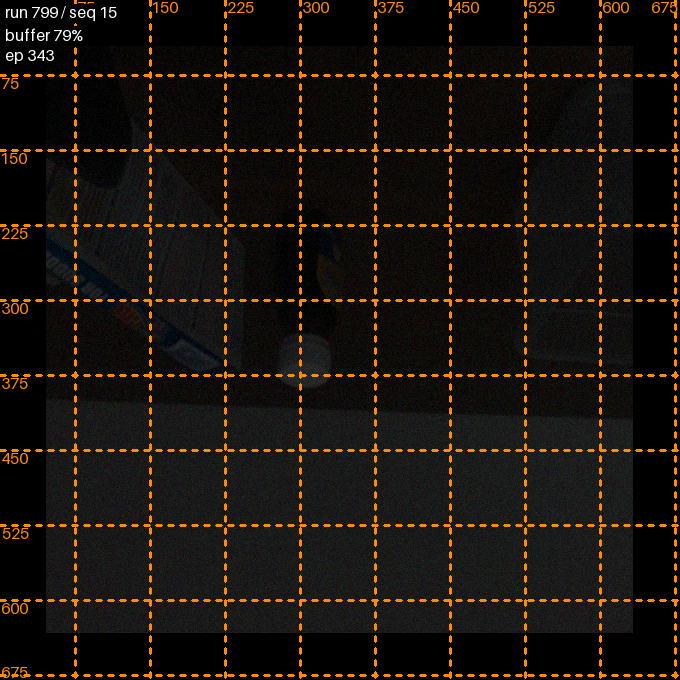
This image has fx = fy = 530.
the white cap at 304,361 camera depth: 29.0 centimeters.
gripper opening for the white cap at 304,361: 2.9 centimeters.
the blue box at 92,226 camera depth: 22.7 centimeters.
